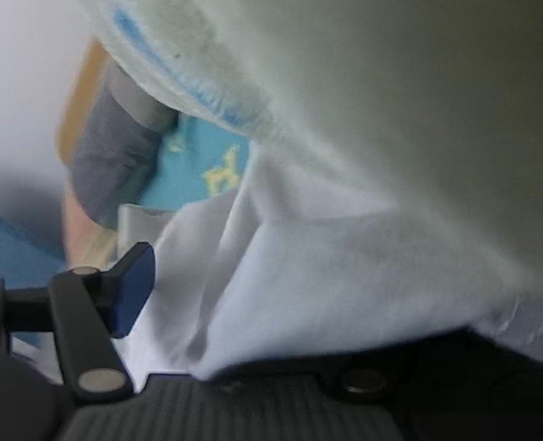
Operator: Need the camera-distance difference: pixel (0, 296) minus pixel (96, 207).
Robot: approximately -18.0 in
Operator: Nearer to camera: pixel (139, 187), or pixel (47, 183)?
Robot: pixel (139, 187)
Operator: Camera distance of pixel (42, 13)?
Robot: approximately 30.2 in
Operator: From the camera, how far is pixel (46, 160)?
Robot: approximately 41.2 in
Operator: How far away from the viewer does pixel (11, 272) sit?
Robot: approximately 43.2 in
